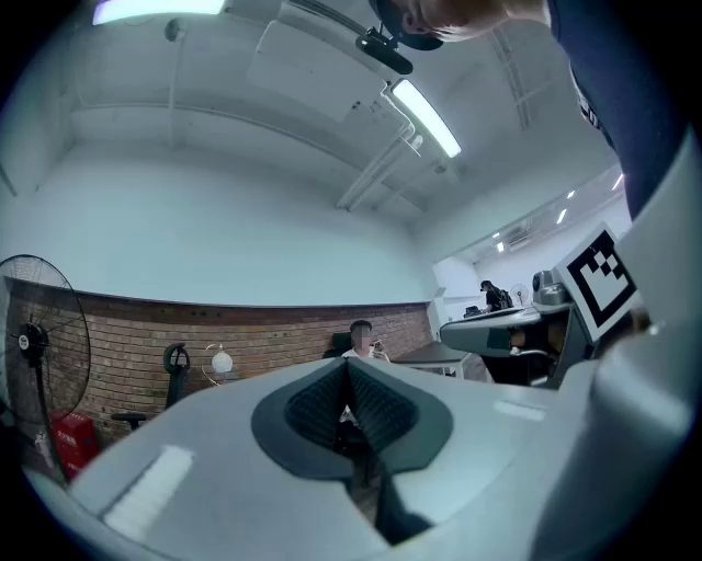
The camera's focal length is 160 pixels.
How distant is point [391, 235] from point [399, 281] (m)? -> About 0.86 metres.
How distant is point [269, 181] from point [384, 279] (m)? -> About 1.86 metres.
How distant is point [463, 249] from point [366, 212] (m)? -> About 1.82 metres.
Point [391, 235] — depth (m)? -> About 2.74 metres.
